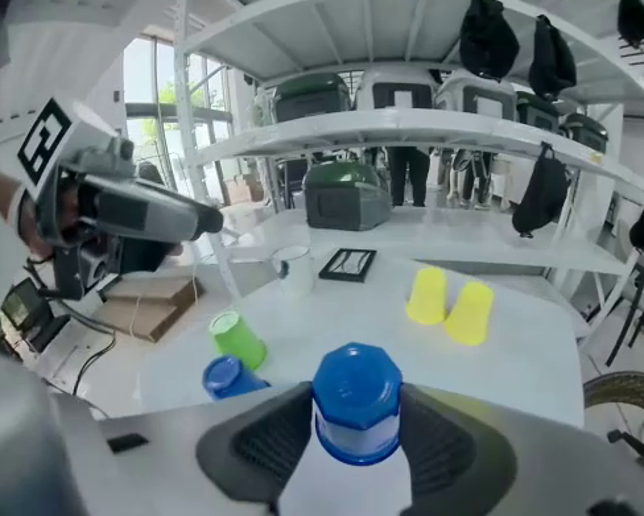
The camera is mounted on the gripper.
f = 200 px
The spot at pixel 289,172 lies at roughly 209.9 cm from the camera.
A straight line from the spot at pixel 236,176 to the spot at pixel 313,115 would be 477.4 cm long.
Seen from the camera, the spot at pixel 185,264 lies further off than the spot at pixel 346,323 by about 157.0 cm.
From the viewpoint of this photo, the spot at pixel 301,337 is 31.6 cm away.
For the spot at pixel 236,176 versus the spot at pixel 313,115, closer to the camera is the spot at pixel 313,115.
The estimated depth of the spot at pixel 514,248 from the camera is 50.3 cm.
